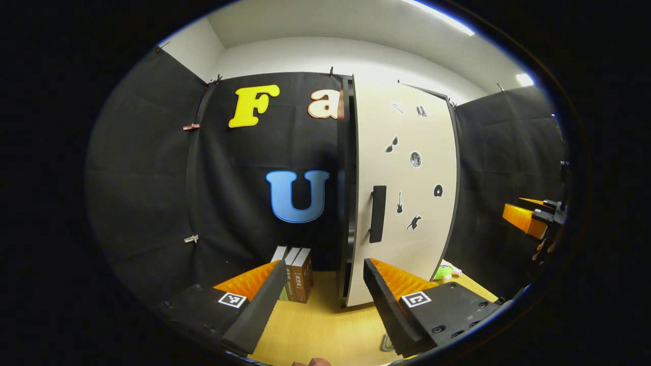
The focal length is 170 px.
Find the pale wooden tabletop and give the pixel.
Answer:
[325,326]

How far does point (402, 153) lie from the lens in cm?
36.1

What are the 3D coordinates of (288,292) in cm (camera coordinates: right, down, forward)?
(-15.1, 51.4, 53.9)

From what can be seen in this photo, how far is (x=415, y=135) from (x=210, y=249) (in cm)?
114.9

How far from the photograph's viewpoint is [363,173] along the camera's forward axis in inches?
13.97

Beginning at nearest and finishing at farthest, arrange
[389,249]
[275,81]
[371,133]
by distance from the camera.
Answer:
[371,133], [389,249], [275,81]

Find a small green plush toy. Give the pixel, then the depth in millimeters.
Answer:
[443, 271], 504 millimeters

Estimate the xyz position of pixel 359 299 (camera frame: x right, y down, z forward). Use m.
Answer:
(0.117, 0.425, 0.402)

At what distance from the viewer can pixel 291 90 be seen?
79.7cm

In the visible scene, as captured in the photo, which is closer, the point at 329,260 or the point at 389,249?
the point at 389,249

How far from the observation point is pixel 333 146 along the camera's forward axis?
857 mm

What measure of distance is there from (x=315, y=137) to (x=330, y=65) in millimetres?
644

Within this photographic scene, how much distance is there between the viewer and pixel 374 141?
0.350 m

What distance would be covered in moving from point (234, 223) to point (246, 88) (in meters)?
0.908

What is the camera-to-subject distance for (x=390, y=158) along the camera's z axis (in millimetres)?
359

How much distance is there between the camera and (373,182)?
0.360m

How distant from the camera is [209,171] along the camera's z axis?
0.717 m

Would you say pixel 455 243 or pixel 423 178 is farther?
pixel 455 243

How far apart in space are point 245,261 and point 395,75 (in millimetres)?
1772
